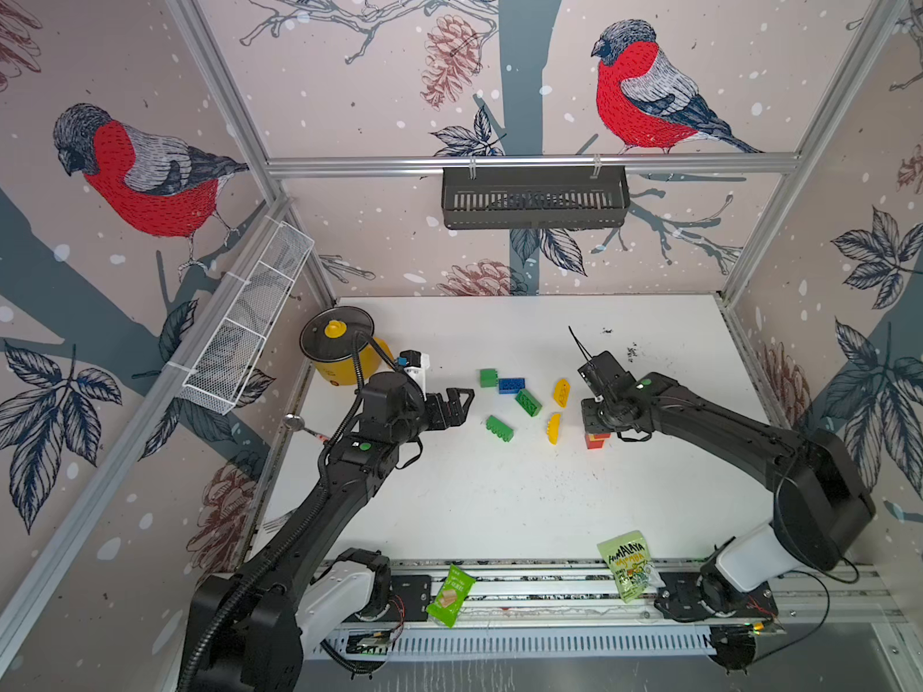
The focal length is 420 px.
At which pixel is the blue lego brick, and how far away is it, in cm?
(506, 386), 101.5 cm
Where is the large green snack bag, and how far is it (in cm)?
(627, 555), 78.5 cm
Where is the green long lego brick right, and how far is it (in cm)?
(529, 403), 97.9 cm
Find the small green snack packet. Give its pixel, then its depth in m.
(452, 593), 0.744 m
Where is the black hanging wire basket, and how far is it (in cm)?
(595, 196), 95.4 cm
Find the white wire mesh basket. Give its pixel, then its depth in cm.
(286, 254), 108.1 cm
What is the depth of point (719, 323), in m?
1.184
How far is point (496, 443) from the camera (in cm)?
94.2
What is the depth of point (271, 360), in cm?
100.1
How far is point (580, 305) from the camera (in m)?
1.251
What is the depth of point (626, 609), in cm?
73.5
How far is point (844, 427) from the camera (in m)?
0.830
